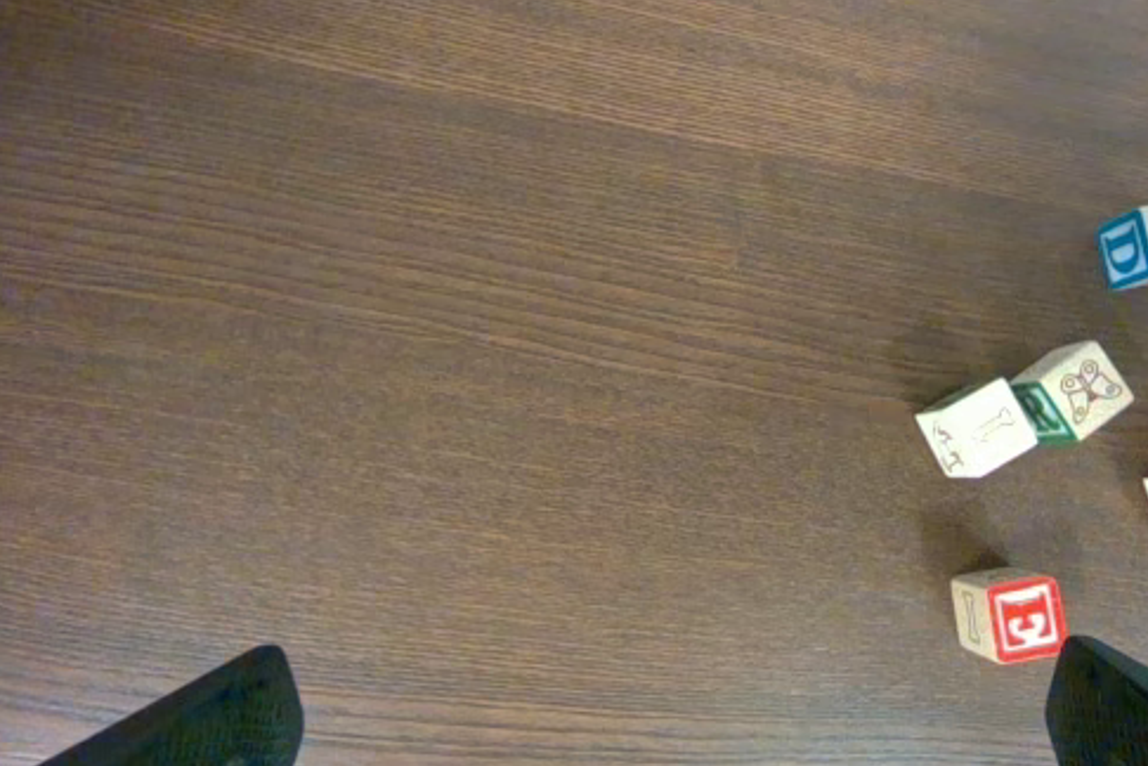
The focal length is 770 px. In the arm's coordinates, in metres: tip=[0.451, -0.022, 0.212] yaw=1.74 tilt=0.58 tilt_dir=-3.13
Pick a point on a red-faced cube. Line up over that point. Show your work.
Red-faced cube: at (1012, 620)
Where the gripper would land: (621, 555)
Offset right in the picture: about 0.151 m
Offset up in the picture: about -0.024 m
Picture right, in the arm's axes = (cos(yaw), sin(yaw)) = (cos(1.74), sin(1.74)) = (-0.168, 0.986)
Picture up, in the arm's axes = (-sin(yaw), cos(yaw)) = (-0.986, -0.168)
Move = offset right * picture right + offset up * picture up = 0.151 * (-0.168, 0.986) + (-0.024) * (-0.986, -0.168) = (-0.002, 0.153) m
Target = tip + move = (0.451, -0.022) + (-0.002, 0.153) = (0.449, 0.131) m
Distance to move = sqrt((-0.002)^2 + 0.153^2) = 0.153 m
Lined up before the move (within 0.02 m)? 0.153 >= 0.02, so no
